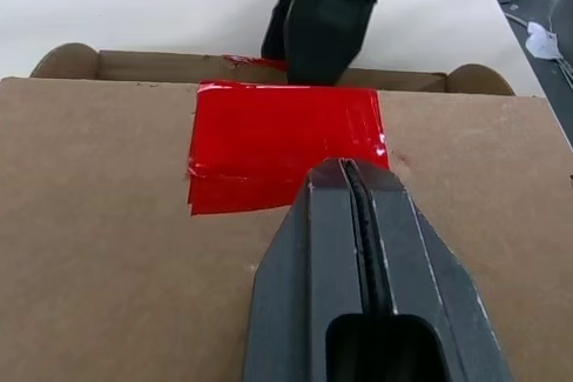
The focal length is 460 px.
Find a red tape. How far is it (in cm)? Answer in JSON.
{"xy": [261, 135], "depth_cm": 11.0}
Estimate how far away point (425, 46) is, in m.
0.237
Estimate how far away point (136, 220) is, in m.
0.094
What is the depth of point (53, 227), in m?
0.092
